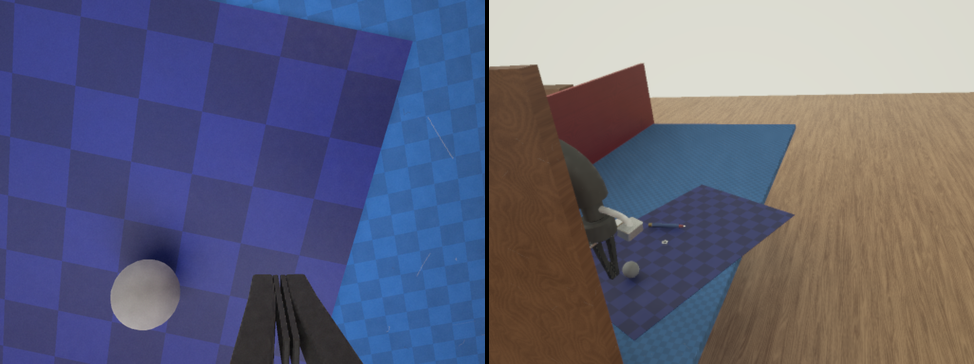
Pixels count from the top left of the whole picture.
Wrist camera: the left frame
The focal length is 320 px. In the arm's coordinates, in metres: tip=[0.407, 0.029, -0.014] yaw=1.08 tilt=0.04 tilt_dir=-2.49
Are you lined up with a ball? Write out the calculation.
Ball: pixel (145, 294)
Where the gripper would land: (272, 227)
Offset right in the image ≈ -0.075 m
Offset up in the image ≈ -0.027 m
Image right, in the arm's axes = (cos(yaw), sin(yaw)) = (cos(1.08), sin(1.08)) = (0.471, 0.882)
Image up, in the arm's axes = (-sin(yaw), cos(yaw)) = (-0.882, 0.471)
Move = offset right × image right + offset up × image up = -0.075 × (0.471, 0.882) + (-0.027) × (-0.882, 0.471) = (-0.012, -0.079) m
Goal = tip + move = (0.407, 0.029) + (-0.012, -0.079) = (0.395, -0.050) m
Length of the move = √((-0.012)² + (-0.079)²) = 0.080 m
Lined up (within 0.02 m)? 0.080 ≥ 0.02, so no
